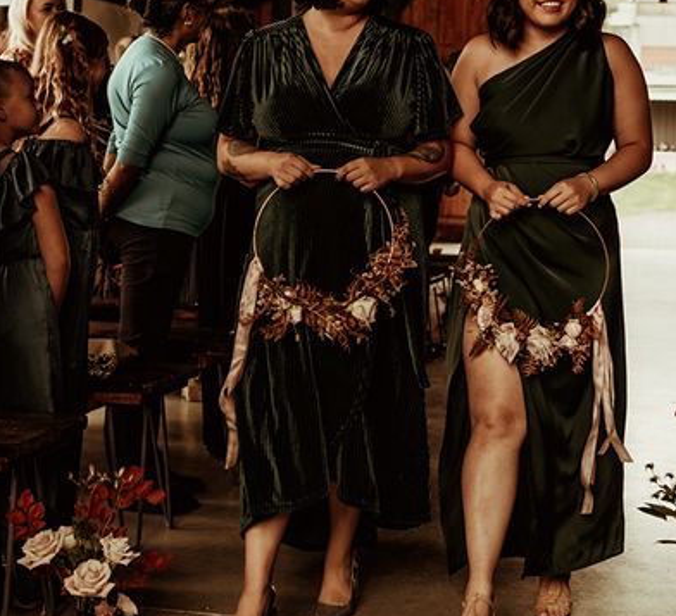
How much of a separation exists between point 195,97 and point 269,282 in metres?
1.52

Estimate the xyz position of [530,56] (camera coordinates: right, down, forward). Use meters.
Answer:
(0.49, -0.64, 3.62)

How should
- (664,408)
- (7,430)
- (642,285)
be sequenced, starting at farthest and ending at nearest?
1. (642,285)
2. (664,408)
3. (7,430)

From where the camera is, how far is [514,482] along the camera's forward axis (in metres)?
3.60

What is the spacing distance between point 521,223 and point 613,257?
26 cm

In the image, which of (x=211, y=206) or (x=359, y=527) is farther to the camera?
(x=211, y=206)

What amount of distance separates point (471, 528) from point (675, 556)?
1170 mm

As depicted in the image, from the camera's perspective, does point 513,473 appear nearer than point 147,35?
Yes

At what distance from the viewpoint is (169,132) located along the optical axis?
4811 millimetres

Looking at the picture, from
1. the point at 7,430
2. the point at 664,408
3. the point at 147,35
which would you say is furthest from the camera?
the point at 664,408

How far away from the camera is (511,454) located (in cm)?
360

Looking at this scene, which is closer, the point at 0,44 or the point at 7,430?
the point at 7,430

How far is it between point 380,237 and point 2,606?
134 centimetres

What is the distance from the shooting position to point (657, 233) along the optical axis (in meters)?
20.3

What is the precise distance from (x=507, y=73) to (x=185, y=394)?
3.91 metres

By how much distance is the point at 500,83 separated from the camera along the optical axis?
143 inches

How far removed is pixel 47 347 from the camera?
3.82 metres

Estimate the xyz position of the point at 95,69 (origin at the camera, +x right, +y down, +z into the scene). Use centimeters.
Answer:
(-68, -67, 405)

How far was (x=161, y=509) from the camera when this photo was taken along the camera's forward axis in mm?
4890

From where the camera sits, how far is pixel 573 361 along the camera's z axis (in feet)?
12.0

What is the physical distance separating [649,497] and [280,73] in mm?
2509

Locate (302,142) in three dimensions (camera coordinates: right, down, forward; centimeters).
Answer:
(-9, -41, 357)

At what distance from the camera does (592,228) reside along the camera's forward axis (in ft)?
11.8
